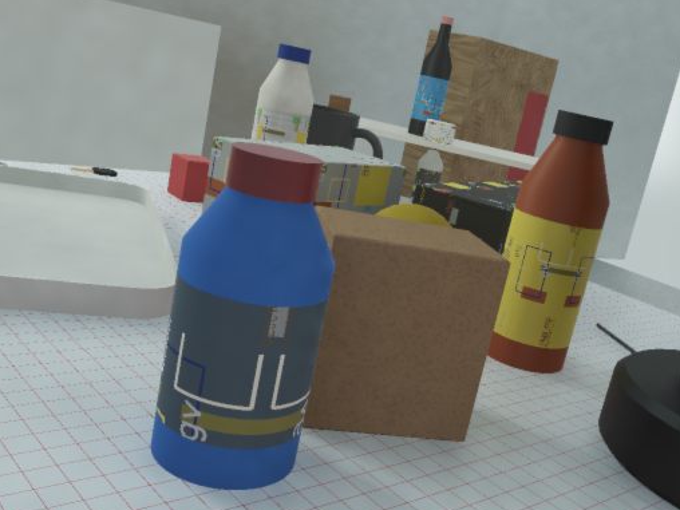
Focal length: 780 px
[request] Does the camera see the tray at [8, 240] from a shorter distance than the bottle at [245, 325]?
[reply] Nope.
[request] How far does the camera sit from the block at [188, 177]? (Unit: mm) Tell me briefly.
[reply] About 666 millimeters.
[request] distance from camera to the point at [506, 264]? (Unit: mm) Tell me briefly.
[reply] Roughly 304 millimeters.
